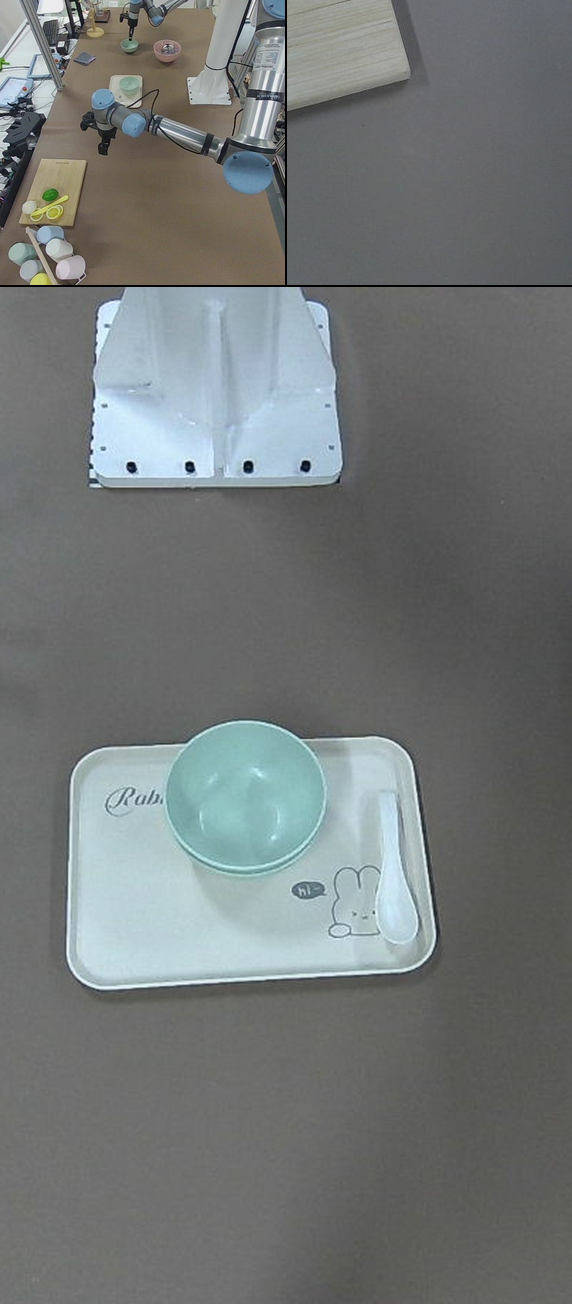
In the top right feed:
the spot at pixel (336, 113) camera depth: 0.334 m
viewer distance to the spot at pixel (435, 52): 0.340 m
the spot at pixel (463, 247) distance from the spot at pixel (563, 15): 0.194 m
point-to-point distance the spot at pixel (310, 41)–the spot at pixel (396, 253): 0.168 m
